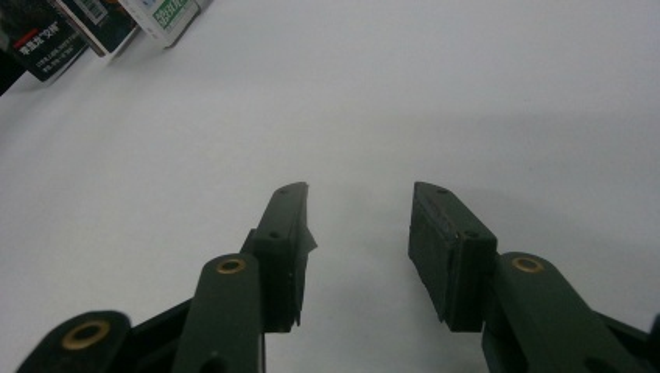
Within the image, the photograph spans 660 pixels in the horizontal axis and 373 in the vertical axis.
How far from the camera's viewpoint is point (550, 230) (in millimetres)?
106

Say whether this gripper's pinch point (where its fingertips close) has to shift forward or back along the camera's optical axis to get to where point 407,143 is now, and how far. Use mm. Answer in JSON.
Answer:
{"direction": "forward", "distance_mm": 33}

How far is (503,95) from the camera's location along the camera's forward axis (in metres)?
0.139

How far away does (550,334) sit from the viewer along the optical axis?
51 millimetres

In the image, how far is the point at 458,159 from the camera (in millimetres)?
132

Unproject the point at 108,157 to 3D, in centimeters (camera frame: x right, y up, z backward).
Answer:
(-15.7, 2.1, -23.9)

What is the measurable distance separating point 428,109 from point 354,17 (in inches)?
3.90

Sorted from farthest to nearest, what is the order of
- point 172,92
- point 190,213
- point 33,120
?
point 33,120, point 172,92, point 190,213

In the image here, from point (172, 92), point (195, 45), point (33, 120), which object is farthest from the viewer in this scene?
point (33, 120)

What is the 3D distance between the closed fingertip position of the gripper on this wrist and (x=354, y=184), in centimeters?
3.4

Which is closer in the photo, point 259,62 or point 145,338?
point 145,338

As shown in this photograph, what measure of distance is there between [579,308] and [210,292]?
0.064m

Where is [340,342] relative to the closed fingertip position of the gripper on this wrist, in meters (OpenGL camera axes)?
(-0.005, -0.046, 0.000)

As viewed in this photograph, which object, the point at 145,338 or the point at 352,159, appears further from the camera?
the point at 352,159

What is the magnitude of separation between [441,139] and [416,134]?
0.036ft

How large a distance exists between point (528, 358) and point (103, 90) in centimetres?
36.9

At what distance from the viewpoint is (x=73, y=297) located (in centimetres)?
17.5

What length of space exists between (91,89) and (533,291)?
0.392 m

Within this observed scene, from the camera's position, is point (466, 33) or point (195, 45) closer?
point (466, 33)

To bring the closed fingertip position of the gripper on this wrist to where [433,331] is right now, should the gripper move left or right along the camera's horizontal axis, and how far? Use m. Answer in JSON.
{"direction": "right", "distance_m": 0.023}

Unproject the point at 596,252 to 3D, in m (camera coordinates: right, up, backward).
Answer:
(0.078, -0.019, -0.098)

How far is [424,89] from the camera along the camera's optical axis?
6.22 inches

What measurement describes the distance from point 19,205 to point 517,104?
13.17 inches

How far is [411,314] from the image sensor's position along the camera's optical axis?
0.109m

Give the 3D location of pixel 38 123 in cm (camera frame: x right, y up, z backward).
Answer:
(-28.7, 6.2, -33.1)

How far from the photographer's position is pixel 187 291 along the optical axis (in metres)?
0.143

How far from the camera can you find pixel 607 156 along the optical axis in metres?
0.111
